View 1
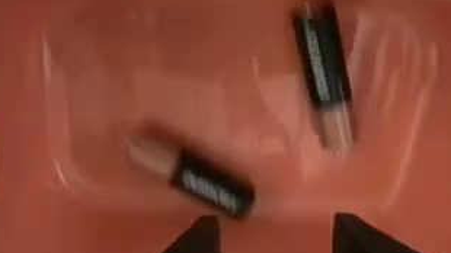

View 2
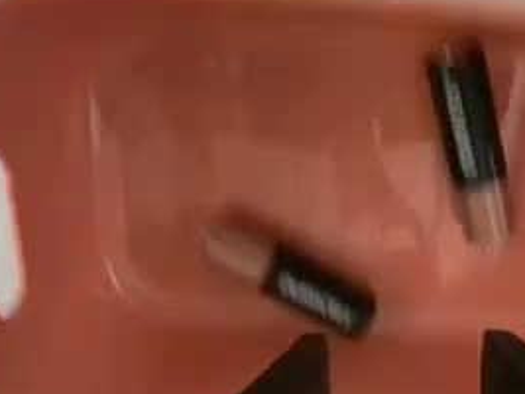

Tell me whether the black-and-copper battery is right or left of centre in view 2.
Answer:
Right
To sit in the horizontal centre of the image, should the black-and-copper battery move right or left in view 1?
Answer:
Left
